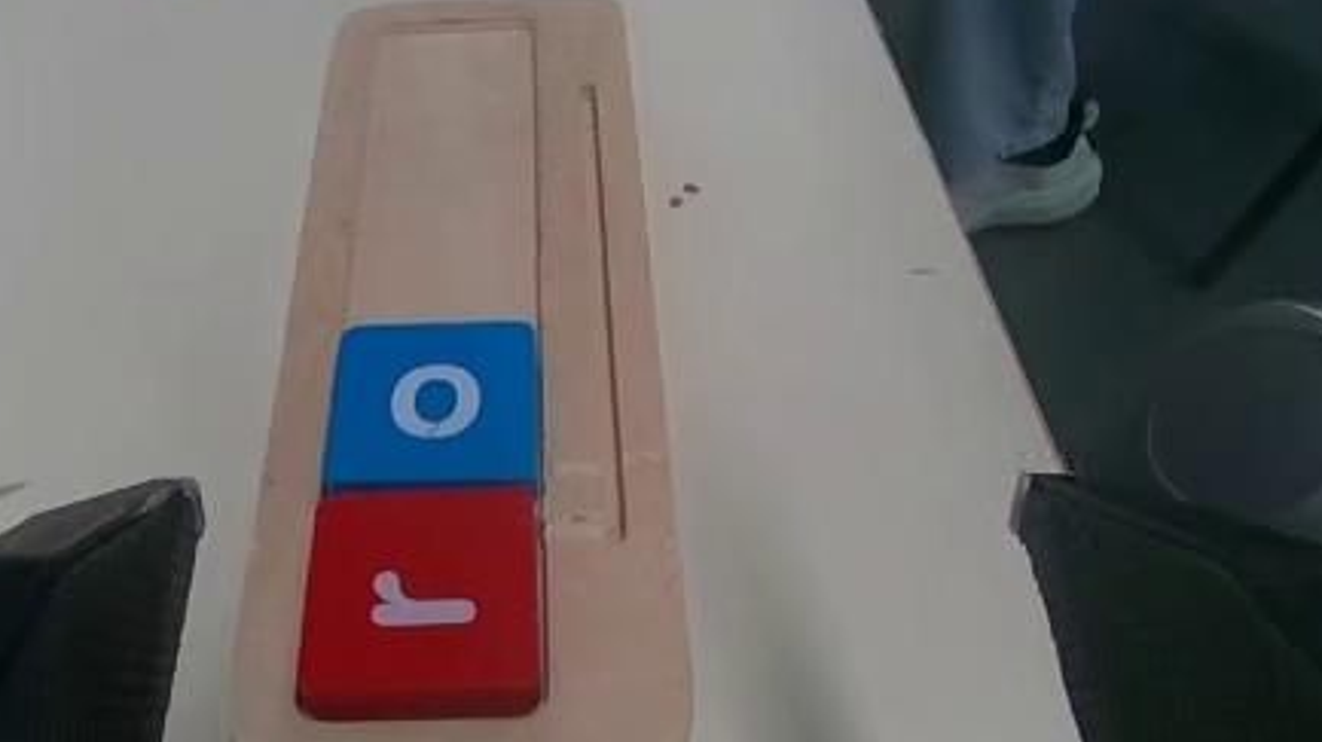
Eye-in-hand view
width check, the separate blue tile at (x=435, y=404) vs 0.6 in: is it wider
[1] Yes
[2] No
[1] Yes

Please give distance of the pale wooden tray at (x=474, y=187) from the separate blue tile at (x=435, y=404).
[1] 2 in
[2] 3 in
[1] 2 in

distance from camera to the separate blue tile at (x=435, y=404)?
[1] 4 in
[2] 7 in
[2] 7 in

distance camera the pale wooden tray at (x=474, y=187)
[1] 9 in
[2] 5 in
[1] 9 in

